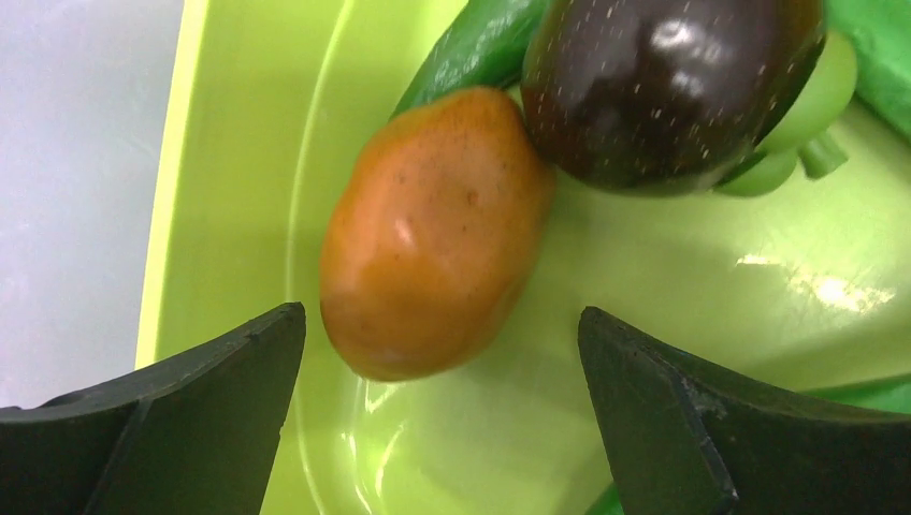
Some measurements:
For alignment with the dark eggplant located at (670, 87), what lateral step should the arm take? Use m. Roughly is fine. Return JSON. Positive means right. -> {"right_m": 0.05}
what sideways move puts the gripper in line with the lime-green tray located at (645, 291)? Use m. Roughly is fine. Return JSON. Count right as positive. -> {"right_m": 0.06}
What's the z-distance of the dark eggplant located at (670, 87) from the camera? Use m. Roughly is fine. Return JSON. -> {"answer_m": 0.09}
